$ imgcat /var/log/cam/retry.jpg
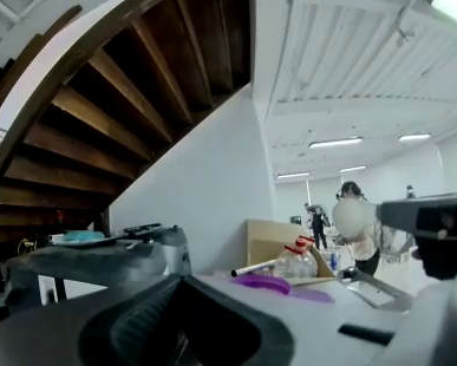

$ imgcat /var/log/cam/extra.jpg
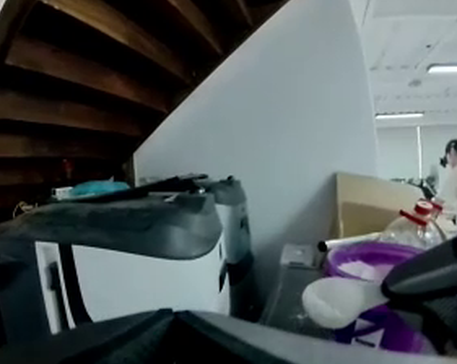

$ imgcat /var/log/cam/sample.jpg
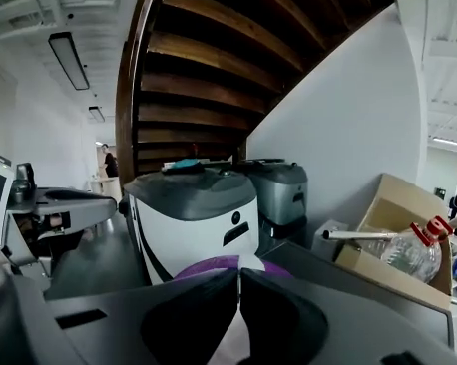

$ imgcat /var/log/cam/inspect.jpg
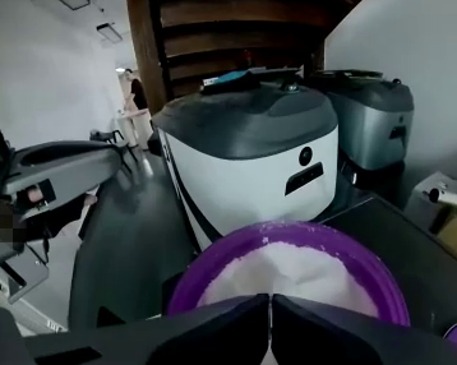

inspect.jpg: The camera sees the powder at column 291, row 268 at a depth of 0.14 meters.
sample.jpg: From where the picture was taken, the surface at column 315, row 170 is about 1.20 meters away.
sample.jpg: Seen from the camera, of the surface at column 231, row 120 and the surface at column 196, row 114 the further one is the surface at column 231, row 120.
